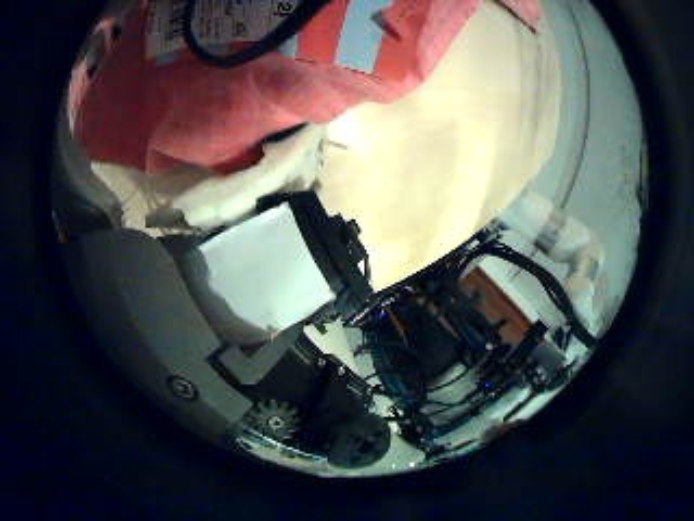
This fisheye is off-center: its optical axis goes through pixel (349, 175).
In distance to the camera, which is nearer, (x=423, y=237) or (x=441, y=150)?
(x=441, y=150)

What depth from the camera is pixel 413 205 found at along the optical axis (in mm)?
100

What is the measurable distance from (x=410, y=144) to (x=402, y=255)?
92mm

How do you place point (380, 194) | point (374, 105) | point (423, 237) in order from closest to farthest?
point (374, 105) < point (380, 194) < point (423, 237)

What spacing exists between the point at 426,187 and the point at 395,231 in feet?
0.115

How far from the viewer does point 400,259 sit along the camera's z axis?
125mm

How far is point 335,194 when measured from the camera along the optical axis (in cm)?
7.7

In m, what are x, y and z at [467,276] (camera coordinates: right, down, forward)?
(1.010, 0.866, 1.064)

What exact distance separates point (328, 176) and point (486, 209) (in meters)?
0.200

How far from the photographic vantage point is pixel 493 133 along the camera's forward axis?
10.5cm

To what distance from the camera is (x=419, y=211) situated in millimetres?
106

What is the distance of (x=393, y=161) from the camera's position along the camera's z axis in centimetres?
8.1

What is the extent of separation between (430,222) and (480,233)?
1.053 ft

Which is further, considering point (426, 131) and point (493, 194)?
point (493, 194)

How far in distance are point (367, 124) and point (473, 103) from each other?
0.258ft

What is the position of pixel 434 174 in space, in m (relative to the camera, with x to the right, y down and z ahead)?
(0.053, -0.001, 0.096)

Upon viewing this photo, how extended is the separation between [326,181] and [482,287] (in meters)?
1.666

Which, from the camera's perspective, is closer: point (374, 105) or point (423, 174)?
point (374, 105)

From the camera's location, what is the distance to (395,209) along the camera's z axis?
0.096 metres

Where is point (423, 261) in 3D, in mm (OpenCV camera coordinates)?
(75, 87, 146)

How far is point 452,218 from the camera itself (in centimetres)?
12.9

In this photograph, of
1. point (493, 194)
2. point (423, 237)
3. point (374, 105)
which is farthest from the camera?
point (493, 194)

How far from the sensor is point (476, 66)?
73 mm
